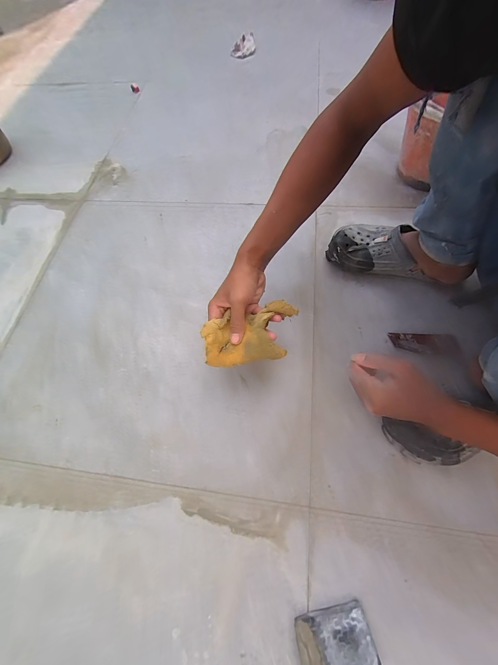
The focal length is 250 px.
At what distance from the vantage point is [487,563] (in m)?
0.32

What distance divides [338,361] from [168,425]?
0.31 meters

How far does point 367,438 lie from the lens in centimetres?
39.1

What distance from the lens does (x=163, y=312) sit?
1.660 feet

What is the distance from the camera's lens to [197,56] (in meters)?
0.92

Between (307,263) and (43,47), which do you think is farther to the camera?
(43,47)

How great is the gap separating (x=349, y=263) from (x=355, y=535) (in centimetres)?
43.7

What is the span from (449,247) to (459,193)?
95 mm

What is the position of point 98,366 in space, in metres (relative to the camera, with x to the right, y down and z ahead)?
(-0.277, 0.063, 0.466)

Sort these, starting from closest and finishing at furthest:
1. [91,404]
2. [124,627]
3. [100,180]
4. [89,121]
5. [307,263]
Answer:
[124,627]
[91,404]
[307,263]
[100,180]
[89,121]

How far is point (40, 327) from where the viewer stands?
1.646ft

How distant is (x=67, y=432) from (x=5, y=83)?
1.25 m

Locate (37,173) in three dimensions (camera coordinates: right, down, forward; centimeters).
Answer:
(-56.6, -42.5, 67.8)

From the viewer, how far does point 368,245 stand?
48.6 cm

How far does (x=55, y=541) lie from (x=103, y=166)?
0.83 meters

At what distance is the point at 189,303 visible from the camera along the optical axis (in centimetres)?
51.4

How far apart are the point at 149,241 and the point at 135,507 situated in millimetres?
514

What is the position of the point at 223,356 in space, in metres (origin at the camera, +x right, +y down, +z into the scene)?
(-0.036, 0.034, 0.359)

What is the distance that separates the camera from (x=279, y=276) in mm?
528

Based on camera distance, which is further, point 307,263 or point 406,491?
point 307,263

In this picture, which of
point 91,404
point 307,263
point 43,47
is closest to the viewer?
point 91,404

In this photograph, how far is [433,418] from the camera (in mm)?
329

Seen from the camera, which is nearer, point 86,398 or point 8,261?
point 86,398
